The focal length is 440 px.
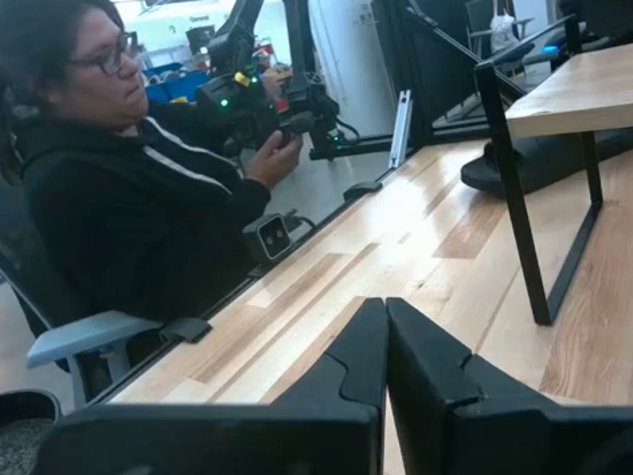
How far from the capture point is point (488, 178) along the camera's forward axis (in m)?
0.52

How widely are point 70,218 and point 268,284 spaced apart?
0.809ft

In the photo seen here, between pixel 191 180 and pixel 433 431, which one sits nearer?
pixel 433 431

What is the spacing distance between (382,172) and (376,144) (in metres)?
0.17

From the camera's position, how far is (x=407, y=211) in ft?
1.83

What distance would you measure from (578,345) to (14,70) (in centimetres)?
65.6

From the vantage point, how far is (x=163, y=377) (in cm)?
38.0

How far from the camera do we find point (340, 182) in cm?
77.7

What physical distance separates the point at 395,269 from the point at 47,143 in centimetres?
45.1

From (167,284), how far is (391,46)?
552mm

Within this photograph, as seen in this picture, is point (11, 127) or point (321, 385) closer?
point (321, 385)

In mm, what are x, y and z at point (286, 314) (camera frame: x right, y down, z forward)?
(-27, 72, 414)

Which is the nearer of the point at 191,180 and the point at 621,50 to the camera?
the point at 621,50

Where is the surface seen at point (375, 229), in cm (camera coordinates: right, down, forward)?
(7.3, -1.0, 53.2)

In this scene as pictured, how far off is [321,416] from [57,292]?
0.65m

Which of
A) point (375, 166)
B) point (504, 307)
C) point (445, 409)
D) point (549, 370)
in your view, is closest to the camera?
point (445, 409)

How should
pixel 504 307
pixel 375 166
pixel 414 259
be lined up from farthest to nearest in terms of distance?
1. pixel 375 166
2. pixel 414 259
3. pixel 504 307

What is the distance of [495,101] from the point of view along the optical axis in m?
0.23

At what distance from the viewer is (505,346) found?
285mm

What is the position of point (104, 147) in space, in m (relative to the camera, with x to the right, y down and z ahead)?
(-0.264, -0.112, 0.560)

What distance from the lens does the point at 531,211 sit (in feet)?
1.48

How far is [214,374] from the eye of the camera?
0.36m

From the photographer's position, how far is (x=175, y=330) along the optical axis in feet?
1.45
